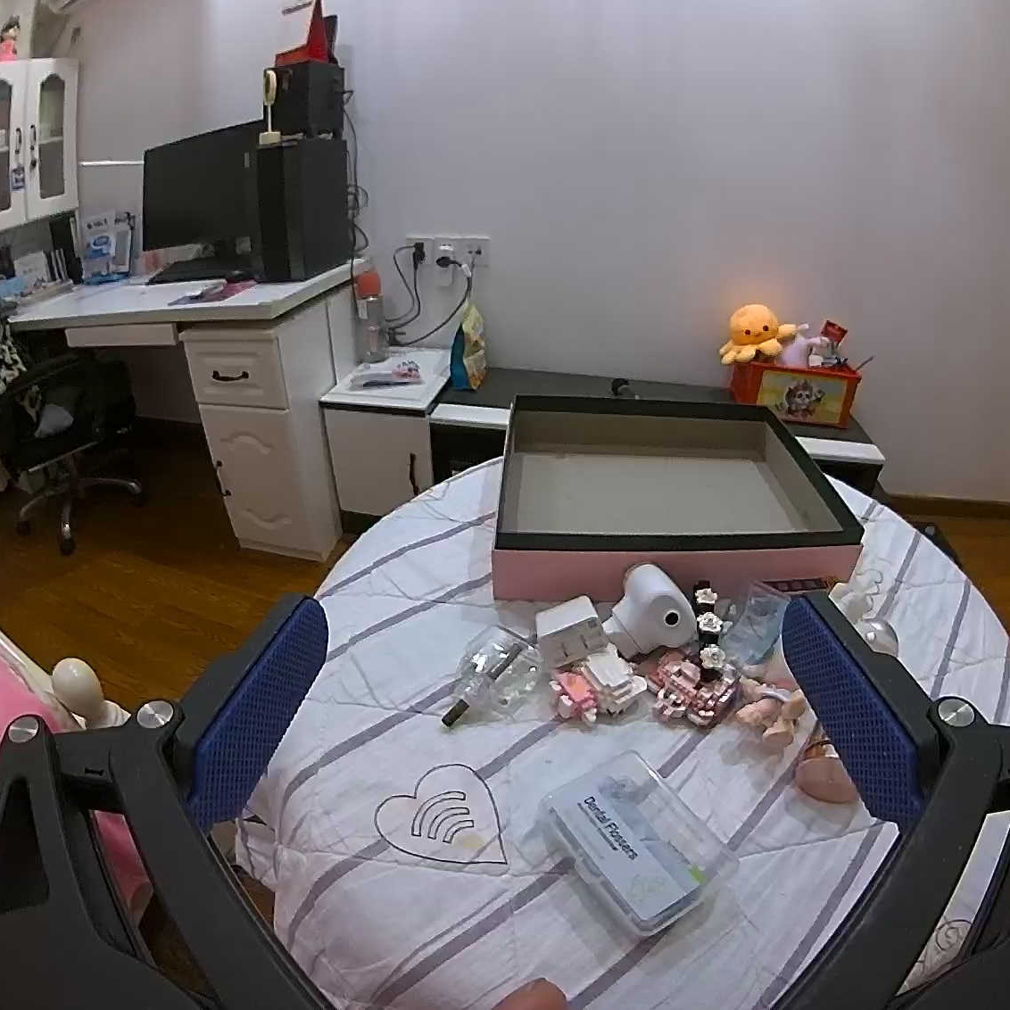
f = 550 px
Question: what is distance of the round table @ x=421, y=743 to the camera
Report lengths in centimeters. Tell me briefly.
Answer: The depth of the round table @ x=421, y=743 is 27.1 centimetres.

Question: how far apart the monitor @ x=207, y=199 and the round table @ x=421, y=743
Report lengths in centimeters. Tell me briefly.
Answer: The straight-line distance between the monitor @ x=207, y=199 and the round table @ x=421, y=743 is 169.7 centimetres.

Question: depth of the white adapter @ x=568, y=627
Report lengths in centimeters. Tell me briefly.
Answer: The depth of the white adapter @ x=568, y=627 is 31.5 centimetres.

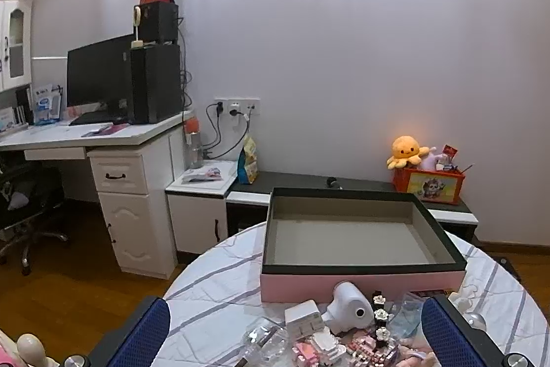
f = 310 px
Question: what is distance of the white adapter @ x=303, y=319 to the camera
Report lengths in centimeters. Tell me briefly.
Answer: The depth of the white adapter @ x=303, y=319 is 31.2 centimetres.

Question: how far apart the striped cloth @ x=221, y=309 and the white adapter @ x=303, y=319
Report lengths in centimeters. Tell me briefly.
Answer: The straight-line distance between the striped cloth @ x=221, y=309 and the white adapter @ x=303, y=319 is 11.2 centimetres.

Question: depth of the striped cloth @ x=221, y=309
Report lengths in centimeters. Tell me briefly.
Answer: The depth of the striped cloth @ x=221, y=309 is 36.2 centimetres.

